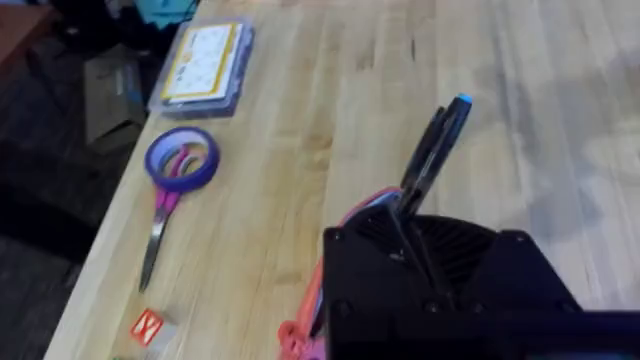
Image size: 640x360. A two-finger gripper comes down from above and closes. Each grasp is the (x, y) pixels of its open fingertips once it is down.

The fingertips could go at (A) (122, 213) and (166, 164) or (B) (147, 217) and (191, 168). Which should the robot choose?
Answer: B

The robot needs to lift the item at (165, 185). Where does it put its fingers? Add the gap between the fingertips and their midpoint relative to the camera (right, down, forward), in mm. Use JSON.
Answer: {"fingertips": [[148, 182], [195, 165]], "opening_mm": 72, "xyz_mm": [-207, -14, 518]}

